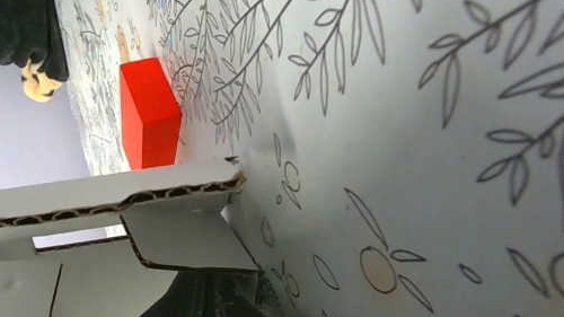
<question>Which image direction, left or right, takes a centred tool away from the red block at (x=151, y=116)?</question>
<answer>Right</answer>
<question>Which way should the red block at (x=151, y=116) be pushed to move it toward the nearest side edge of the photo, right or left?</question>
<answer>Left</answer>
